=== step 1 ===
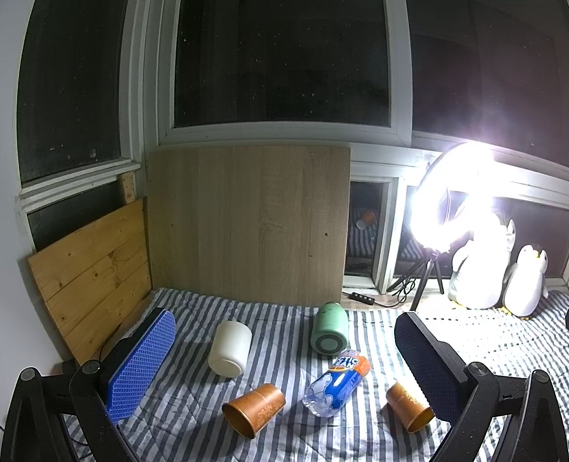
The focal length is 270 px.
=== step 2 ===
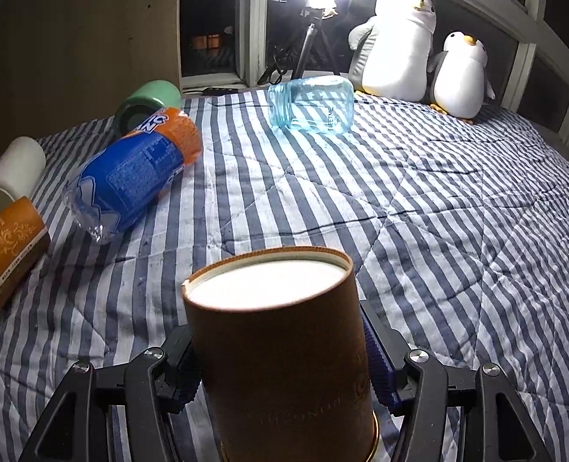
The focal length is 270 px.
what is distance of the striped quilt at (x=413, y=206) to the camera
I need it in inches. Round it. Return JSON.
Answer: {"value_in": 9}
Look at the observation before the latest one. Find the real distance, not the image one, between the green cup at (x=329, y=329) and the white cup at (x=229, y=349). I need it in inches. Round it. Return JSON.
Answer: {"value_in": 8}
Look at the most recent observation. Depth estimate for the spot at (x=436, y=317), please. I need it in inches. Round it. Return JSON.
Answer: {"value_in": 6}
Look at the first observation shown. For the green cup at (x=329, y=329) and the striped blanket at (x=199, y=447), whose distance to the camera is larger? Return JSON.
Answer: {"value": "green cup"}
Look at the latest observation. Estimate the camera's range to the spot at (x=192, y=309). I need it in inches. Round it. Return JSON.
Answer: {"value_in": 3}
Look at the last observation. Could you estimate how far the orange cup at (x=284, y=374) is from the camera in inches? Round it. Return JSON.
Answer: {"value_in": 3}
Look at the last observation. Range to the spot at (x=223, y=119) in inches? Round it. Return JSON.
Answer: {"value_in": 13}
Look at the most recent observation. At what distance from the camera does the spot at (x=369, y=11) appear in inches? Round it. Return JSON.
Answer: {"value_in": 16}
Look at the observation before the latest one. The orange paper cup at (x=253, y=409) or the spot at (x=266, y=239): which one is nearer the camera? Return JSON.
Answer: {"value": "orange paper cup at (x=253, y=409)"}
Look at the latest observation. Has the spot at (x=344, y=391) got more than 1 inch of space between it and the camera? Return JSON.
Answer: {"value": true}
